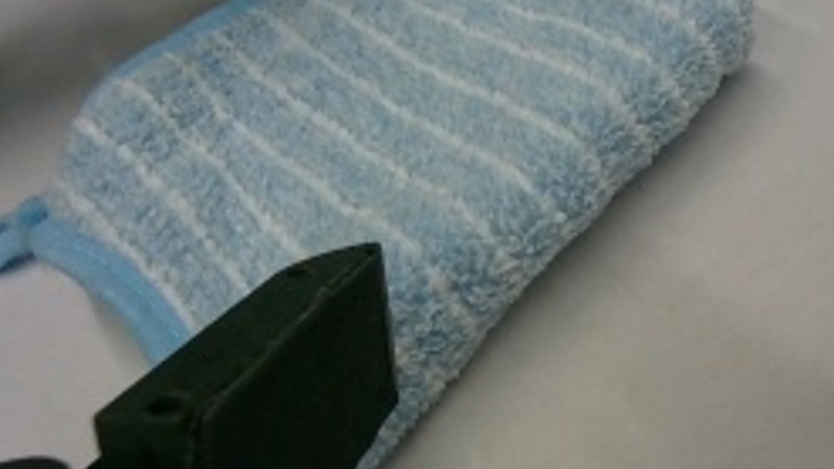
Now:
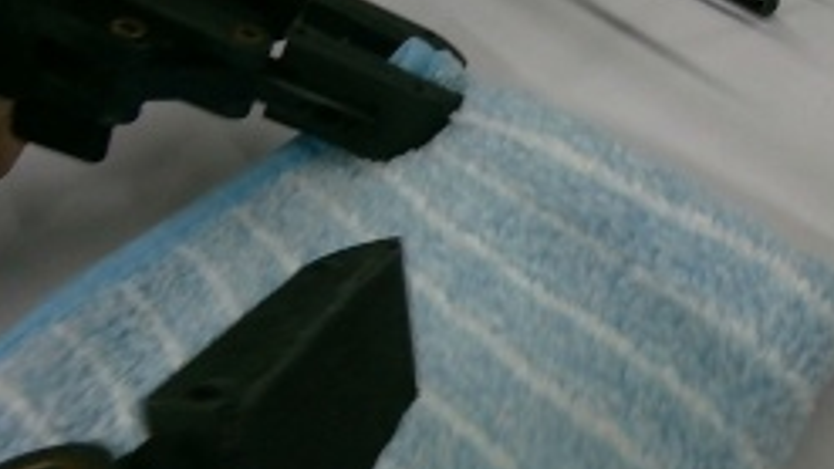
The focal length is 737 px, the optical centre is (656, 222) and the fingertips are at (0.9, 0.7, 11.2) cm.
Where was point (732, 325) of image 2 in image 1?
[663, 7]
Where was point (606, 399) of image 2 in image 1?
[573, 58]
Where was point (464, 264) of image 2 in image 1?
[475, 5]
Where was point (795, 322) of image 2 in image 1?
[707, 6]
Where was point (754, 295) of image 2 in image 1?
out of view
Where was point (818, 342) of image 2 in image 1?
[724, 22]
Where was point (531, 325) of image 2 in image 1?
[523, 31]
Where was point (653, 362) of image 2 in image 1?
[607, 37]
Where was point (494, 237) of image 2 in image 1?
out of view
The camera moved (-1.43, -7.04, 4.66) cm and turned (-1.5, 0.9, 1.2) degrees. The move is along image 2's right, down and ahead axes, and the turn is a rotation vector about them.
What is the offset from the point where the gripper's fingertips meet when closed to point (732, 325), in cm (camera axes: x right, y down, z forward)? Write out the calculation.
In image 1: (663, 7)
Lens distortion: small
Without the rotation = (663, 7) rotated by (1.5, -0.9, -1.2) degrees = (647, -14)
Parallax in y = -14 - 325 = -339 px
Pixels from centre = -14 - 222 = -236 px
Depth = (focal length · move down - pixels from centre · move ahead) / parallax = (737 · (-7.04) - (-236) · 4.66) / (-339) = (-5188.48 - (-1099.76)) / (-339) = -4088.72 / (-339) = 12.1 cm
Right of the camera = (x - centre x) · depth / focal length = (732 - 656) · 12.1 / 737 = 1.2 cm
Down from the camera = (y - centre y) · depth / focal length = (325 - 222) · 12.1 / 737 = 1.7 cm
Offset = (right, down, depth) - fingertips = (1.2, 1.7, 12.1) - (0.9, 0.7, 11.2) = (0.3, 1.0, 0.9) cm
Between the fingers? maybe
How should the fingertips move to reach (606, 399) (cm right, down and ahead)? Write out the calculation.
In image 1: (573, 58)
Lens distortion: small
Without the rotation = (573, 58) rotated by (1.5, -0.9, -1.2) degrees = (557, 39)
Parallax in y = 39 - 399 = -360 px
Pixels from centre = 39 - 222 = -183 px
Depth = (focal length · move down - pixels from centre · move ahead) / parallax = (737 · (-7.04) - (-183) · 4.66) / (-360) = (-5188.48 - (-852.78)) / (-360) = -4335.7 / (-360) = 12.0 cm
Right of the camera = (x - centre x) · depth / focal length = (606 - 656) · 12.0 / 737 = -0.8 cm
Down from the camera = (y - centre y) · depth / focal length = (399 - 222) · 12.0 / 737 = 2.9 cm
Offset = (right, down, depth) - fingertips = (-0.8, 2.9, 12.0) - (0.9, 0.7, 11.2) = (-1.7, 2.2, 0.8) cm
Between the fingers? no
